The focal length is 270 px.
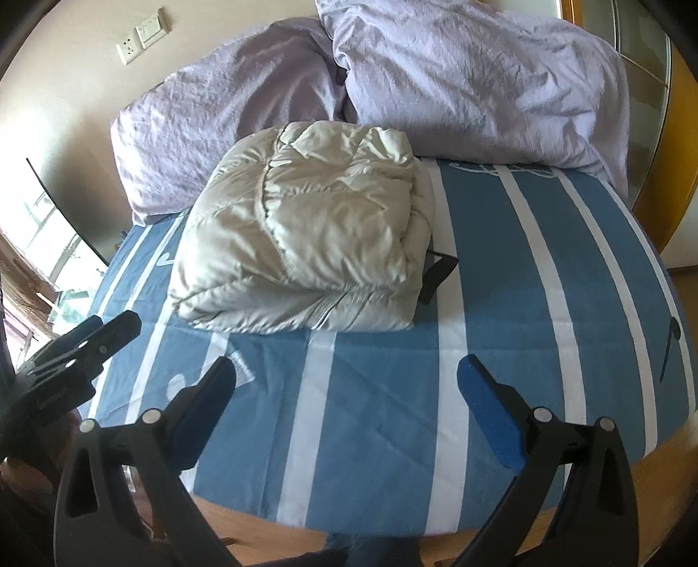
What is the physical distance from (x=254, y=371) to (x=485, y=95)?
494 mm

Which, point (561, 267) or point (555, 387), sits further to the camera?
point (561, 267)

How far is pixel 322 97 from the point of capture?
385mm

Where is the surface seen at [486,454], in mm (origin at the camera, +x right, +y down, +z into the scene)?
(110, 136, 162)

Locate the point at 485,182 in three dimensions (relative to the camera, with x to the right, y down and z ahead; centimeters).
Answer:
(21.3, -15.8, 36.3)

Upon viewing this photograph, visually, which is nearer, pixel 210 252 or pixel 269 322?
pixel 210 252

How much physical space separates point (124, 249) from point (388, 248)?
694 mm

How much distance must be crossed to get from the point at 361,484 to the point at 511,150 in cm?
48.9

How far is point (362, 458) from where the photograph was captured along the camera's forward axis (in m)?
0.186

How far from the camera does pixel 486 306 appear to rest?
0.791ft

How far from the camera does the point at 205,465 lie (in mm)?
197

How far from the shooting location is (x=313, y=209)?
196 millimetres

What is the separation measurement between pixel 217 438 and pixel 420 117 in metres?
0.495

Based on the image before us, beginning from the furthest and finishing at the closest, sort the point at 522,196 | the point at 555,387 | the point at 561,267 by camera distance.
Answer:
the point at 522,196, the point at 561,267, the point at 555,387

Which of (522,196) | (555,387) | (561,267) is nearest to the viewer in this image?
(555,387)

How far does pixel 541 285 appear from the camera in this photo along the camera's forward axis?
0.781 feet

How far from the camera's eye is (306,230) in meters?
0.190

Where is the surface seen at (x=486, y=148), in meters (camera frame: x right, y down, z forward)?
(0.225, -0.221, 0.362)

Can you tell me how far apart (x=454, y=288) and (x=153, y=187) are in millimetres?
623

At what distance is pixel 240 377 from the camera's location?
255 millimetres

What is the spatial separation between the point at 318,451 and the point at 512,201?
389mm

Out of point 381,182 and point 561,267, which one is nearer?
point 381,182

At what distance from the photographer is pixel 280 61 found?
1.102ft
